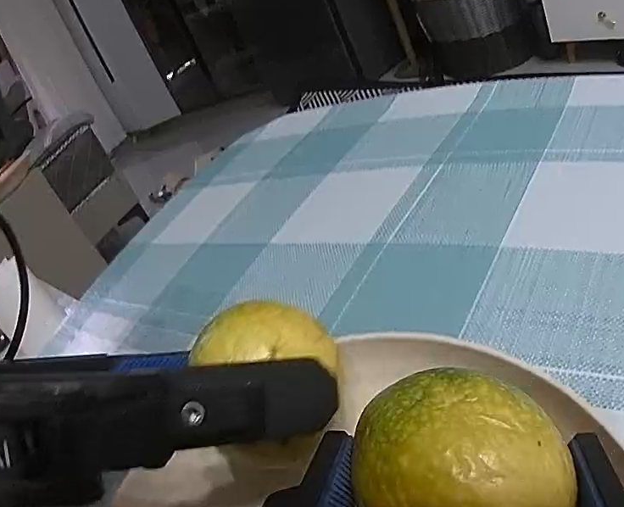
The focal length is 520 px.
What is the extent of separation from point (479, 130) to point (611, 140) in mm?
90

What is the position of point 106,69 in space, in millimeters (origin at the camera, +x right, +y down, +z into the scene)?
(-1397, -1193, 3067)

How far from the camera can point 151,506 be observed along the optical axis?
0.18 meters

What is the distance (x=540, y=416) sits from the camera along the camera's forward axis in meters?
0.10

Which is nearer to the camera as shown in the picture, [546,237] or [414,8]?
[546,237]

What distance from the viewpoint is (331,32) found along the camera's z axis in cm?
180.7

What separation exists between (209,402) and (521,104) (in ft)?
0.97

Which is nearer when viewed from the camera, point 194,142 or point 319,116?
point 319,116

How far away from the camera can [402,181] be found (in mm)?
313

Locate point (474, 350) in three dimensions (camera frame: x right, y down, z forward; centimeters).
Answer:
(5.0, 3.0, 15.4)

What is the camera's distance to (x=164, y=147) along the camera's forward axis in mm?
2850

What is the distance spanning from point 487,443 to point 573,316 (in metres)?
0.11

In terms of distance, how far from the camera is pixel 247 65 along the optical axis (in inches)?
96.90

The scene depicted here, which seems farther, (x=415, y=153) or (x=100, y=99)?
(x=100, y=99)

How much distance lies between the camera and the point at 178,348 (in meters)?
0.29

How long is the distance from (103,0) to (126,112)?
834mm

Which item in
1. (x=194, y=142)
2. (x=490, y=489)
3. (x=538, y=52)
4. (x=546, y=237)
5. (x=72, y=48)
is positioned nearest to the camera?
(x=490, y=489)

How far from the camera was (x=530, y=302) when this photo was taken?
195mm

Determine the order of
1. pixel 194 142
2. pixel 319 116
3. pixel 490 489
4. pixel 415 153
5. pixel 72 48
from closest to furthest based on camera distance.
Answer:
pixel 490 489 < pixel 415 153 < pixel 319 116 < pixel 194 142 < pixel 72 48

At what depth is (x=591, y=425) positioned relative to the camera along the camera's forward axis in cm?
11.6

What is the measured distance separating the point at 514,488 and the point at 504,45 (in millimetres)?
1817

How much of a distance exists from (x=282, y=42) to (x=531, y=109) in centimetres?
187.7

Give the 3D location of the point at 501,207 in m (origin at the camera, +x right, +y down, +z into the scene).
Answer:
(0.094, -0.025, 0.250)
